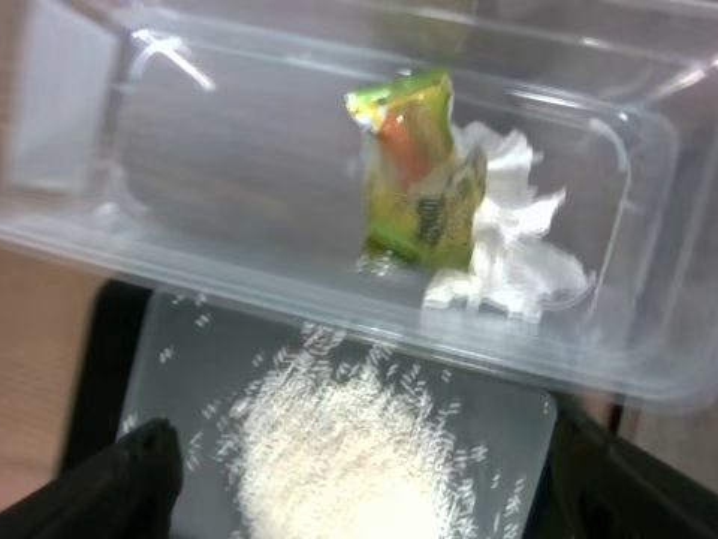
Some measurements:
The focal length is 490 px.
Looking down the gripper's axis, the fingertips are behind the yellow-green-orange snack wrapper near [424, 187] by 16 cm.
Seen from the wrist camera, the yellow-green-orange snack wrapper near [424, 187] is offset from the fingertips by 3 cm right.
